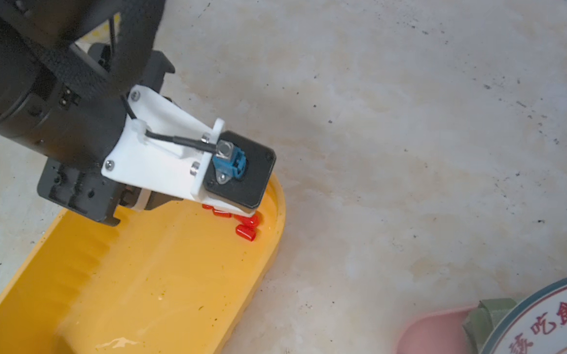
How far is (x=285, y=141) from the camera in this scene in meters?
0.33

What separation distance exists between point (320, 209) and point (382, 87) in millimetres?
131

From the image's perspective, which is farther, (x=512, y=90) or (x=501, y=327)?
(x=512, y=90)

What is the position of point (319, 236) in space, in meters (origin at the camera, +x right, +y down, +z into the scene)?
(0.029, 0.050, 0.282)

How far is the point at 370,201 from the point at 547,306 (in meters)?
0.13

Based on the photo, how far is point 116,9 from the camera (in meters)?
0.12

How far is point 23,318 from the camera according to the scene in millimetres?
228

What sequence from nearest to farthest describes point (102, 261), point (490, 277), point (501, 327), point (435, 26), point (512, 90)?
1. point (501, 327)
2. point (490, 277)
3. point (102, 261)
4. point (512, 90)
5. point (435, 26)

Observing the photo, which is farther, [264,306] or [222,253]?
[222,253]

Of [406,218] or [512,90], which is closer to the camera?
[406,218]

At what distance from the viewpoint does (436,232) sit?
277 mm

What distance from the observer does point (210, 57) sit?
38.6cm

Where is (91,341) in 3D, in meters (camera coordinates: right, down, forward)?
(-0.170, 0.135, 0.255)

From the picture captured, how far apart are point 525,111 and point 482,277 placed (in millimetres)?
147

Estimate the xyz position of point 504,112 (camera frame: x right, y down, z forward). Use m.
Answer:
(0.189, -0.048, 0.322)

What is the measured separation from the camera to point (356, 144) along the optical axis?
0.32m

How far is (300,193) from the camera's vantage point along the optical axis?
30.2 cm

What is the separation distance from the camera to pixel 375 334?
244mm

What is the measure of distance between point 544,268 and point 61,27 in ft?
1.06

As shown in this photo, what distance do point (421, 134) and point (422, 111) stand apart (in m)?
0.02

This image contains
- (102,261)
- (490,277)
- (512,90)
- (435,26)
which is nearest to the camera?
(490,277)

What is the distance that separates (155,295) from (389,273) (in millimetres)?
199

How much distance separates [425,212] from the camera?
285 mm
